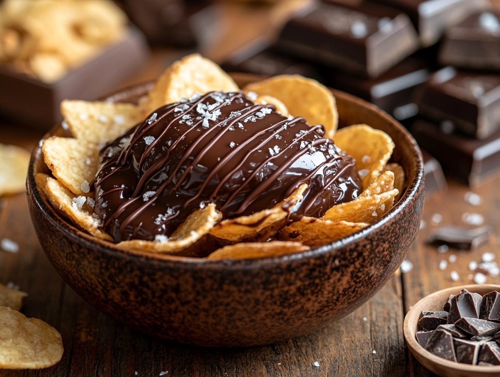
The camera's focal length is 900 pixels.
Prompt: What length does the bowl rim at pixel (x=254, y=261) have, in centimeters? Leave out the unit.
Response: 14

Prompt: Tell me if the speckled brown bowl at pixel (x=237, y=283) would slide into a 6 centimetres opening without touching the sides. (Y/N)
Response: N

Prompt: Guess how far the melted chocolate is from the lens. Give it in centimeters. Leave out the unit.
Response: 36

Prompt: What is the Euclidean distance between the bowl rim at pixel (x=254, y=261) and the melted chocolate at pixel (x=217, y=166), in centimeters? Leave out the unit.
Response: 5

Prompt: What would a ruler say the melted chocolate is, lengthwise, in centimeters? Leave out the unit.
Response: 10

